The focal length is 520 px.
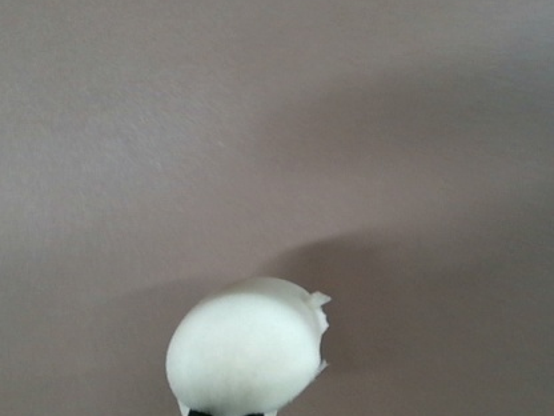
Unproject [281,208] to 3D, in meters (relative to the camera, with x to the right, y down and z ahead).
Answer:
(0.002, 0.001, 0.212)

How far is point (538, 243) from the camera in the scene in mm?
208

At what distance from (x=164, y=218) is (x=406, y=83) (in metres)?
0.111

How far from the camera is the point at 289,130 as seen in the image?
0.208 meters

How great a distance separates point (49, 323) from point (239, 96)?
13.1 cm

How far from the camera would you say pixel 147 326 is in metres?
0.223

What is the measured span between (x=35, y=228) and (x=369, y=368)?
15.7cm

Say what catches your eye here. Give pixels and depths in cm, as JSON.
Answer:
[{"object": "bun", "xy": [244, 352], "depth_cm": 14.2}]

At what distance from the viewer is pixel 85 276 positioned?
0.727 feet

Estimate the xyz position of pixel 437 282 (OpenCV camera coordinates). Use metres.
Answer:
(0.066, 0.031, 0.213)

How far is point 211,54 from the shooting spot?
206mm

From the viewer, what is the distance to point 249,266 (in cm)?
21.7

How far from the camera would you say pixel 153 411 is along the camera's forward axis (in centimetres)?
22.9

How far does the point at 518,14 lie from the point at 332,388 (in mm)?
165

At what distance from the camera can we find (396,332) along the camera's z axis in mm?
217
